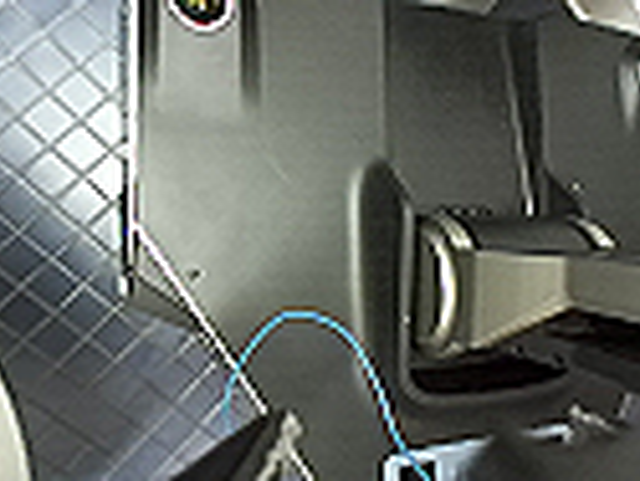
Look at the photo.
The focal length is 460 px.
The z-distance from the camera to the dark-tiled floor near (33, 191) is 62.3 cm.
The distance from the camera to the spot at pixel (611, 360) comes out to 23.0 cm.
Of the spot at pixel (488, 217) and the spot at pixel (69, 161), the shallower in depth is the spot at pixel (488, 217).
